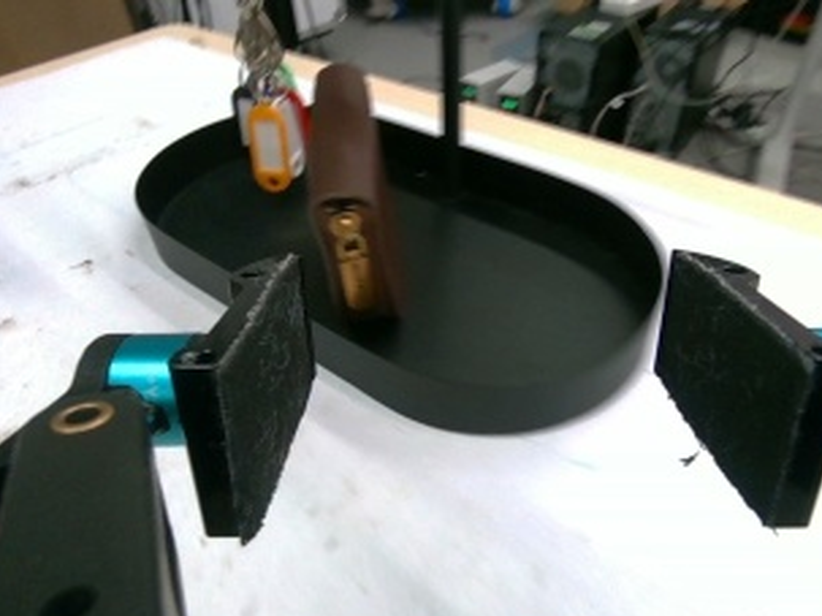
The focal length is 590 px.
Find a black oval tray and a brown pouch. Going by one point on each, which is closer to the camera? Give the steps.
Black oval tray: at (508, 348), depth ≈ 26.3 cm
Brown pouch: at (354, 218), depth ≈ 21.3 cm
Compare the depths: 21.3 < 26.3
Closer to the camera: brown pouch
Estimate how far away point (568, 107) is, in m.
1.536
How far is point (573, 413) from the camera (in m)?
0.231
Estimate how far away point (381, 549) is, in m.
0.198
